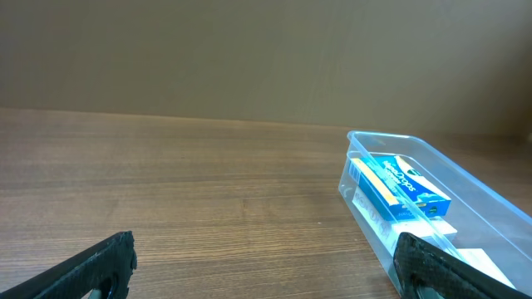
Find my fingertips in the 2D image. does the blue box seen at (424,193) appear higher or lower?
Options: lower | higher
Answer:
higher
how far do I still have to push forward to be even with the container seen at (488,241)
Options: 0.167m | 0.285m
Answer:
0.167m
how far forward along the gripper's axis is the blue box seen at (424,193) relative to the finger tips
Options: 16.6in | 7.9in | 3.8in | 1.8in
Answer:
7.9in
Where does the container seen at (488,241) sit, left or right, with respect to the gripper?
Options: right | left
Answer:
right
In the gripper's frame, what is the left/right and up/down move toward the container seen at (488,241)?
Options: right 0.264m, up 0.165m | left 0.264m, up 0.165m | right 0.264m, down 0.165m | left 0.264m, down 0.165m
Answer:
right 0.264m, down 0.165m
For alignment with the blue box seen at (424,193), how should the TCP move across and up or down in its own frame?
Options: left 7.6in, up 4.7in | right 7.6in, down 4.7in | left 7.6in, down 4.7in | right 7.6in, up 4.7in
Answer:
right 7.6in, down 4.7in
